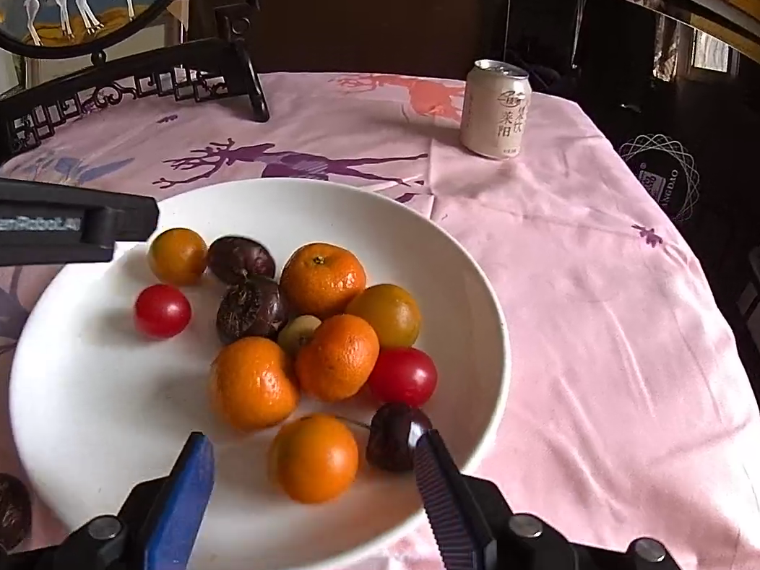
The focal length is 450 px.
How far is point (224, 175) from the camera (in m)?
0.36
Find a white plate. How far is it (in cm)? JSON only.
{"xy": [92, 421], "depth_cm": 20.5}
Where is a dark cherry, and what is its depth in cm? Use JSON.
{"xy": [397, 437], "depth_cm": 17.0}
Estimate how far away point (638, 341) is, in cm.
22.4
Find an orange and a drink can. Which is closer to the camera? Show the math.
Orange: pixel (313, 458), depth ≈ 15.9 cm
Drink can: pixel (495, 108), depth ≈ 35.0 cm
Compare the depths: 15.9 < 35.0
Answer: orange
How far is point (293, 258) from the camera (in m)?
0.23
